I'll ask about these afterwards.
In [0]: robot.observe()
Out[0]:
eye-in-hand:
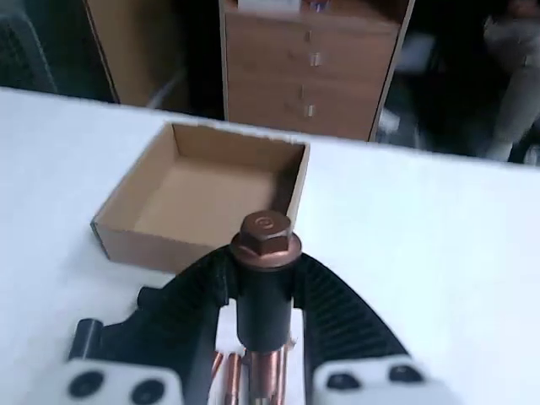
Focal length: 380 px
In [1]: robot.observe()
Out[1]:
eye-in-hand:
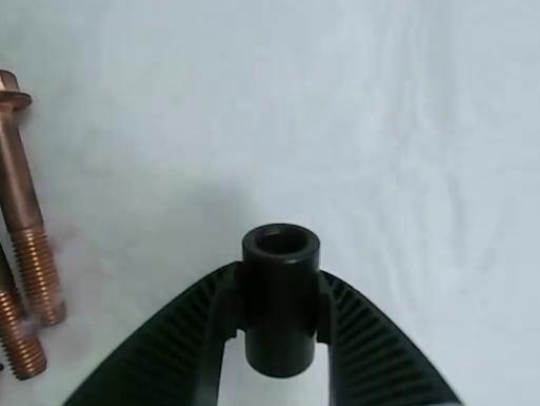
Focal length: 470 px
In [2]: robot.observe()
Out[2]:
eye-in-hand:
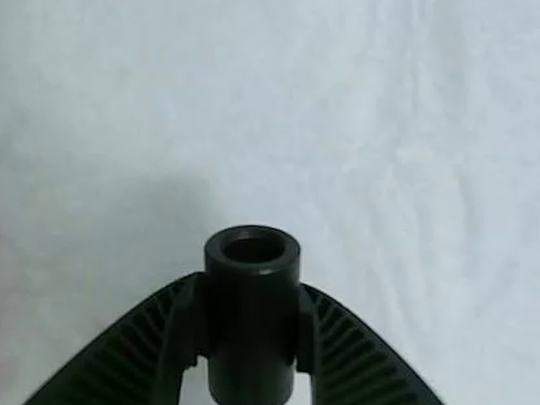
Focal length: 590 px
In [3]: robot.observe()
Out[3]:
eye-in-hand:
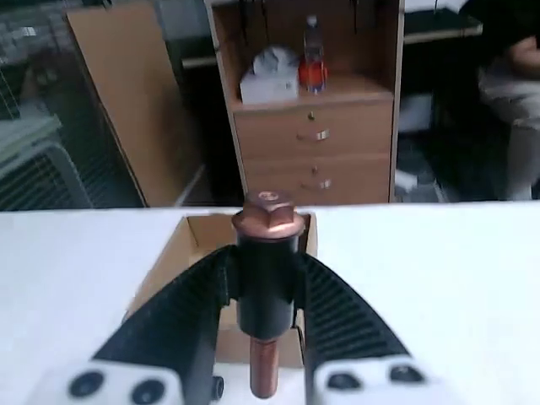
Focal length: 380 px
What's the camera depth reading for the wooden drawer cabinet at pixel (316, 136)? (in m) 1.249 m.
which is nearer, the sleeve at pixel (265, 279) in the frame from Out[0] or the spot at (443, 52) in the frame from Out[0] The sleeve at pixel (265, 279) in the frame from Out[0].
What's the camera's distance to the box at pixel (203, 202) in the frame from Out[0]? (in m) 0.398 m.
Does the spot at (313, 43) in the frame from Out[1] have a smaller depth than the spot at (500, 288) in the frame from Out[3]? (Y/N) Y.
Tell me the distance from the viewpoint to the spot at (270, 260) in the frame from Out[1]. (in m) 0.116 m.
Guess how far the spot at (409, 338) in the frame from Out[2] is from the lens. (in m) 0.148 m.
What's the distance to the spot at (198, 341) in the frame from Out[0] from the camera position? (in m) 0.089 m.
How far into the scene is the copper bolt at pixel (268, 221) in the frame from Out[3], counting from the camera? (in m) 0.116 m.
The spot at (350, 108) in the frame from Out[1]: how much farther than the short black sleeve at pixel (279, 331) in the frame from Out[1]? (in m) 0.023 m.
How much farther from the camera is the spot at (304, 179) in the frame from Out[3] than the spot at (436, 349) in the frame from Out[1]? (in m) 1.185 m.
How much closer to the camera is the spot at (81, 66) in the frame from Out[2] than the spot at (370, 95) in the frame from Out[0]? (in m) 1.031 m.
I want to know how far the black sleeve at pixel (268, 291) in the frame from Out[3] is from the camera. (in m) 0.124 m.
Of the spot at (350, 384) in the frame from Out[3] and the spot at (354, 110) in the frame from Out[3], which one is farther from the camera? The spot at (354, 110) in the frame from Out[3].
